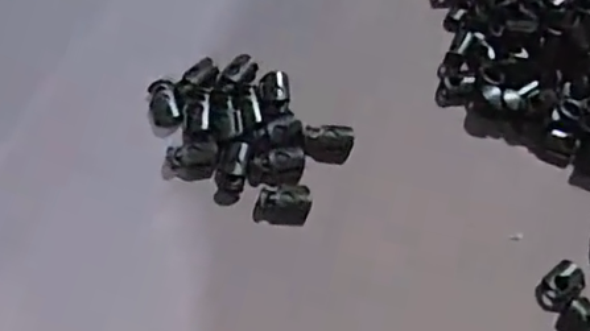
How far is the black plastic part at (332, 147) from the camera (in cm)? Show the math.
Opposite edges: (303, 143), (354, 143)
Real size ≈ 2.1 cm
Size in the image = 354 − 303 = 51 px
Focal length ≈ 750 px
Distance = focal length × real size / size in the image = 750 × 2.1 / 51 = 30.9 cm
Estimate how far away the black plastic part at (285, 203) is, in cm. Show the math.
Opposite edges: (254, 206), (311, 206)
Real size ≈ 2.3 cm
Size in the image = 311 − 254 = 57 px
Distance = focal length × real size / size in the image = 750 × 2.3 / 57 = 30.3 cm
